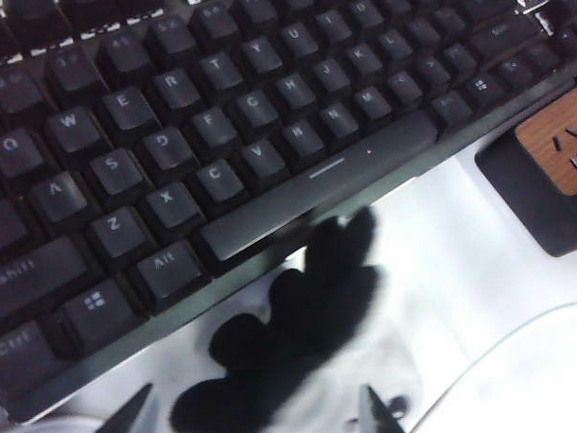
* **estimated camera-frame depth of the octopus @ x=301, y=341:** 180mm.
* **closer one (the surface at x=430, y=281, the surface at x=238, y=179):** The surface at x=238, y=179.
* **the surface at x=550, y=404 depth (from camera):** 198mm.
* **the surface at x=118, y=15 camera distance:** 161mm.
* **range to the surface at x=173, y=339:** 167mm.
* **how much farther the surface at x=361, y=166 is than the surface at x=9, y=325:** 46mm.
